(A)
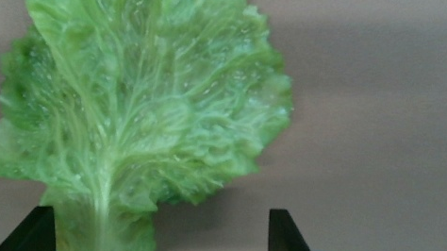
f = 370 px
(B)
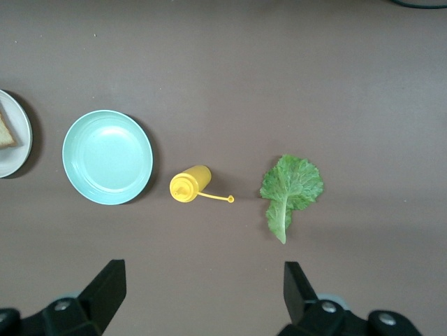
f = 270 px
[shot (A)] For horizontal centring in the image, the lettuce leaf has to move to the right.
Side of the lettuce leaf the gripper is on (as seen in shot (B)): left
